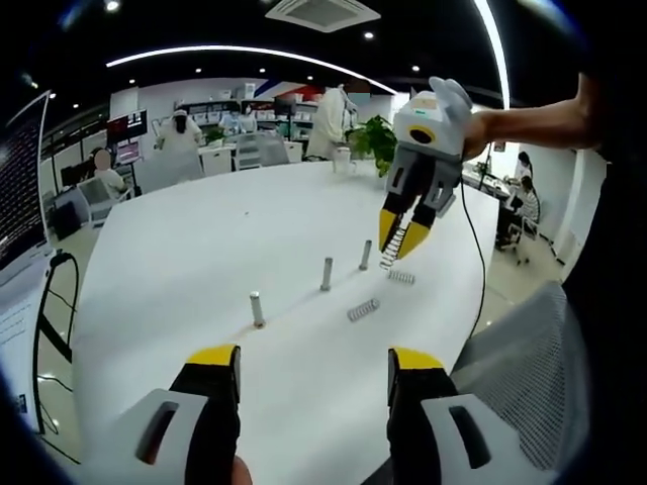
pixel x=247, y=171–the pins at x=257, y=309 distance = 1012 millimeters
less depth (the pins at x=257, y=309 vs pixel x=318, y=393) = pixel x=318, y=393
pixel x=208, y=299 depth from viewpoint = 298 millimeters
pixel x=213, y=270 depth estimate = 357 millimeters
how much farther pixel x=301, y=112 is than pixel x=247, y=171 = 3679 millimeters
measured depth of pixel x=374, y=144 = 793 millimeters
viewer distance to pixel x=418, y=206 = 214 millimeters
